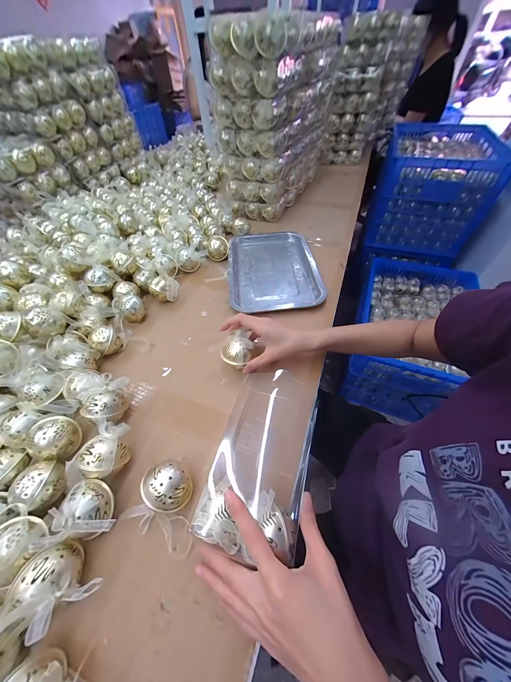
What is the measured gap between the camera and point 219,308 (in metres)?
0.503

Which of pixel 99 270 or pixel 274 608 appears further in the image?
pixel 99 270

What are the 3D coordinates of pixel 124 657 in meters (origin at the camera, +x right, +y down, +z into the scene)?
(-0.127, 0.306, 0.220)

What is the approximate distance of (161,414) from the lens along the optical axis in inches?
14.42

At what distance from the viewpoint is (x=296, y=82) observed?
1.884 feet

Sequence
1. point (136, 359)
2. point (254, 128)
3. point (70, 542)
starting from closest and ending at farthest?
point (70, 542) < point (136, 359) < point (254, 128)

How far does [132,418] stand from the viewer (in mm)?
365

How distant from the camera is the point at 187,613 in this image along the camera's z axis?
0.766 feet

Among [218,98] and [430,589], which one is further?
[218,98]

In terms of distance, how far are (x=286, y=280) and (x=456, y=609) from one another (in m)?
0.523

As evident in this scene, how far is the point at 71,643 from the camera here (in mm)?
225

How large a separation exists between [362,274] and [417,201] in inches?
18.80

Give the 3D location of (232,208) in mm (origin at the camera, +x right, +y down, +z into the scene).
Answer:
(-76, -443, 757)

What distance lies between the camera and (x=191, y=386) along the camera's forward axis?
399 mm

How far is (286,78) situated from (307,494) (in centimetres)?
79.1

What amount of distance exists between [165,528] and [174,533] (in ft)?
0.068

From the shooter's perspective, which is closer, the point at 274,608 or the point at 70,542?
the point at 274,608

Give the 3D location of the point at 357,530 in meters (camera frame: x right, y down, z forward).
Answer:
(0.167, 0.310, 0.371)

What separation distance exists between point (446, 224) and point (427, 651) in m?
1.535

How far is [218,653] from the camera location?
0.710ft

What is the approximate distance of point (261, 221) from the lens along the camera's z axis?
75.8 centimetres

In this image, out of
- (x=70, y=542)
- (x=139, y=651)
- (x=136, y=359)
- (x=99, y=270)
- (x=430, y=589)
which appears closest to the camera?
(x=430, y=589)

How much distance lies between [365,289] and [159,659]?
52.20 inches
